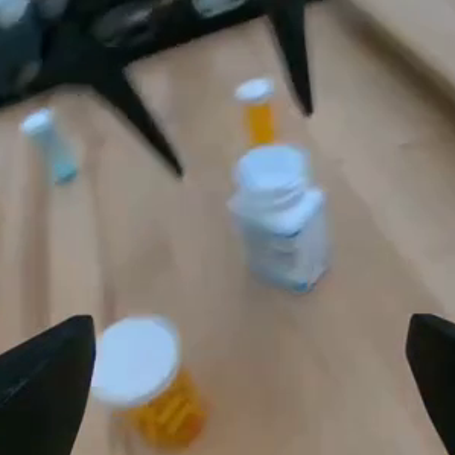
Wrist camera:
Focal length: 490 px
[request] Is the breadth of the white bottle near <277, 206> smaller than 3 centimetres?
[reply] No.
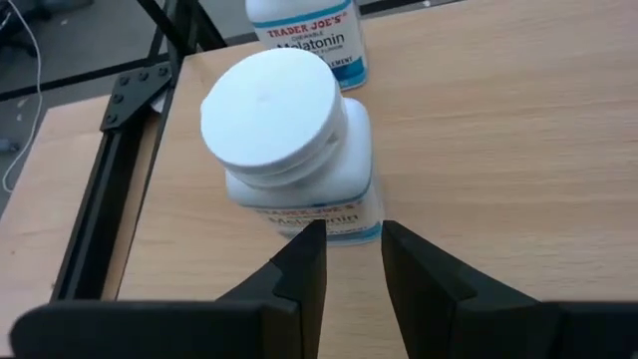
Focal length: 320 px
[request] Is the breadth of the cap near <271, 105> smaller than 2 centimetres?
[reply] No.
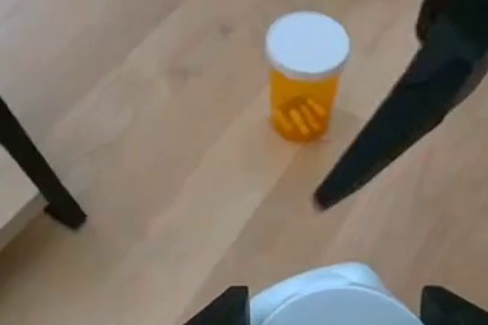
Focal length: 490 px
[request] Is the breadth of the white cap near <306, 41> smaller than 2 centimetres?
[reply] No.
